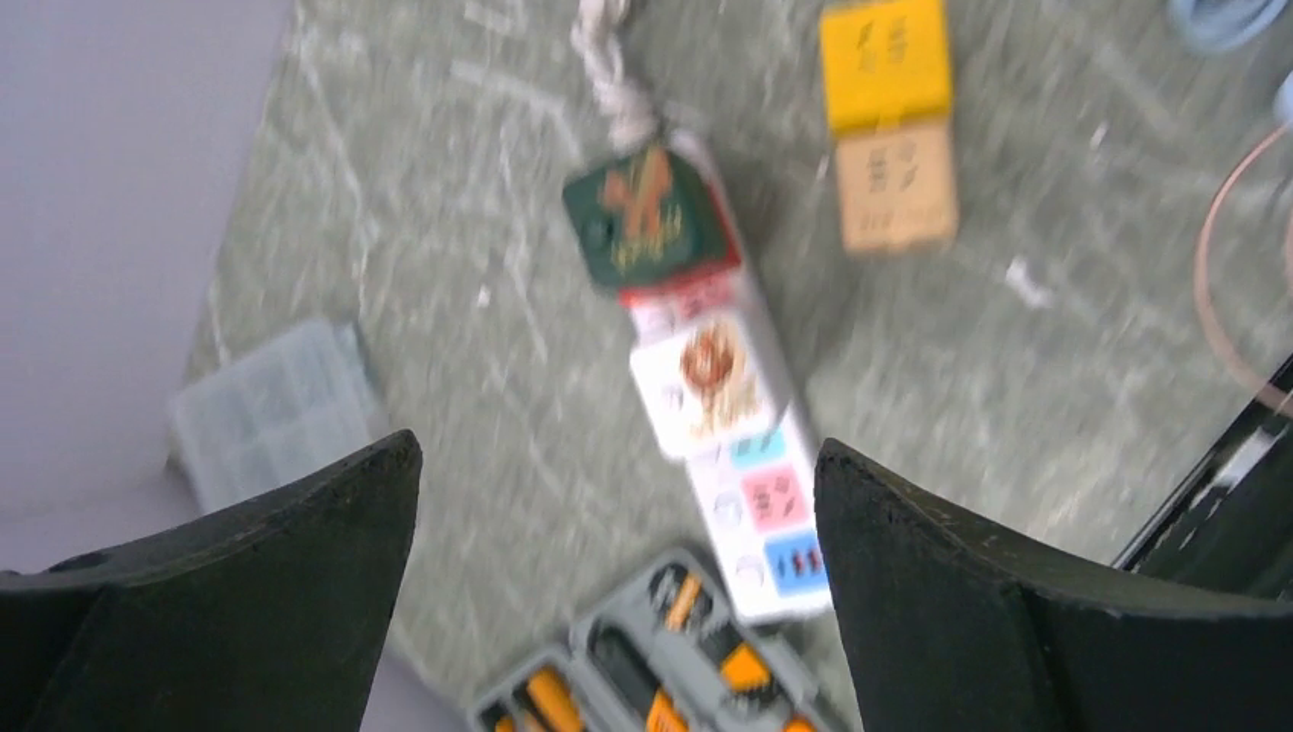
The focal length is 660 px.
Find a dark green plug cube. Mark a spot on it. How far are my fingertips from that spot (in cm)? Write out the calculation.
Where the fingertips would meet: pixel (617, 447), depth ≈ 14.9 cm
Dark green plug cube: pixel (639, 205), depth ≈ 28.8 cm
Ahead = object depth - fingertip depth = 28.8 - 14.9 = 13.9 cm
Right of the fingertips ≈ 0.4 cm
Down from the fingertips ≈ -9.0 cm
Straight-line distance = √(ahead² + right² + down²) = √(13.9² + 0.4² + (-9.0)²) = 16.6 cm
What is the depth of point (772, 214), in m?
0.413
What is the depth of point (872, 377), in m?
0.402
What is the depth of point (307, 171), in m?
0.547
